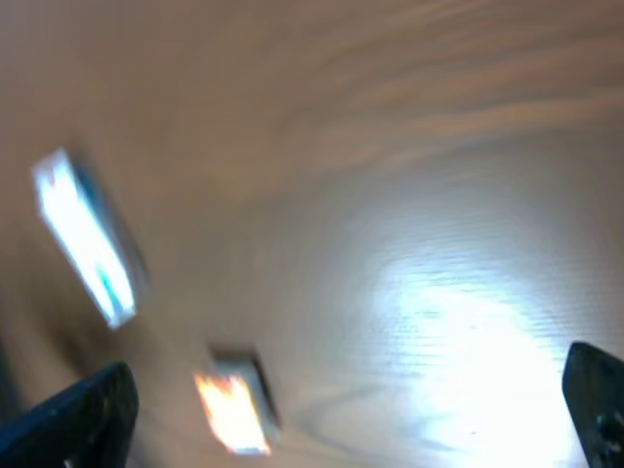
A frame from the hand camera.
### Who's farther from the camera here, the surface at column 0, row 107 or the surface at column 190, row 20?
surface at column 0, row 107

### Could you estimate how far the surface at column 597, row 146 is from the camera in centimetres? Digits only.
23

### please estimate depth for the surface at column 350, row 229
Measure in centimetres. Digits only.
31

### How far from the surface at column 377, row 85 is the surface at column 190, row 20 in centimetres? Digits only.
15

